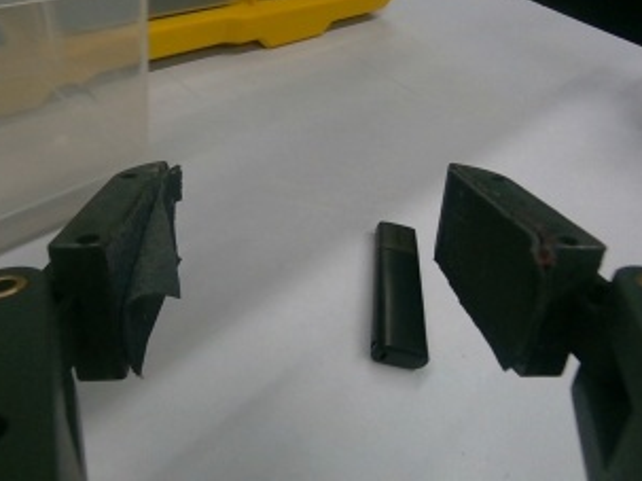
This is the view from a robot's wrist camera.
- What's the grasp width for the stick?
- About 0.7 in across.
